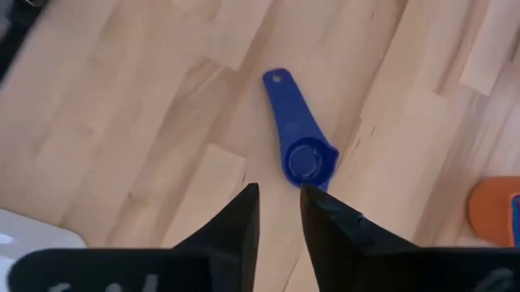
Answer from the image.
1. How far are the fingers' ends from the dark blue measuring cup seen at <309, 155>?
164 millimetres.
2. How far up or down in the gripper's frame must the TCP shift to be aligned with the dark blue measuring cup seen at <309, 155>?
45 millimetres down.
